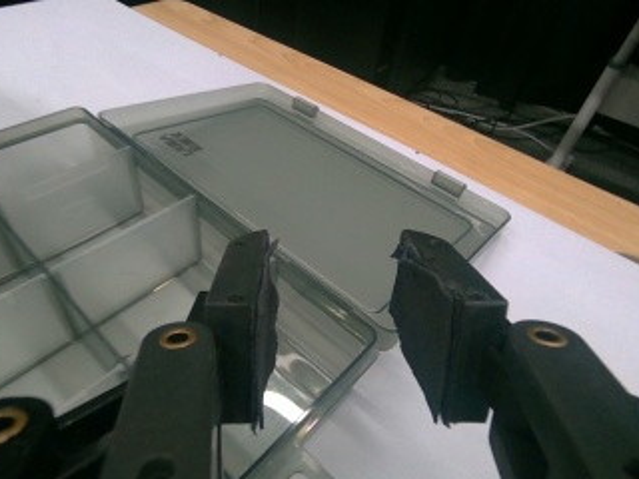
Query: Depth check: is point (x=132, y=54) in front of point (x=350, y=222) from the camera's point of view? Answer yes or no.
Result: No
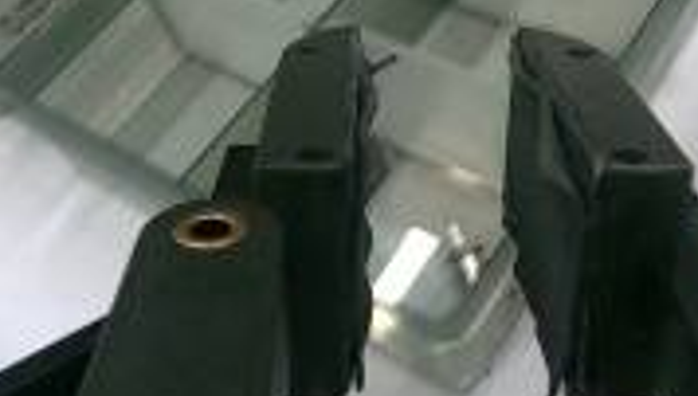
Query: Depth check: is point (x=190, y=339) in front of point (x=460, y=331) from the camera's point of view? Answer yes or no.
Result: Yes
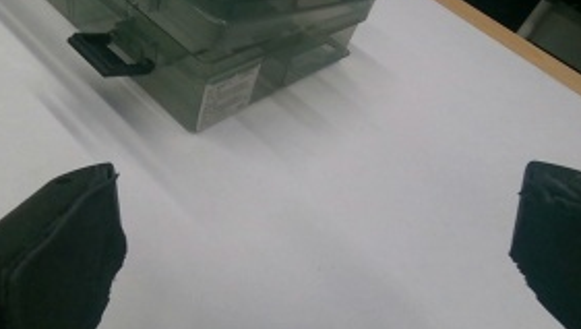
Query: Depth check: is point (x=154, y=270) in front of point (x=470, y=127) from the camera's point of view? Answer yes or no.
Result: Yes
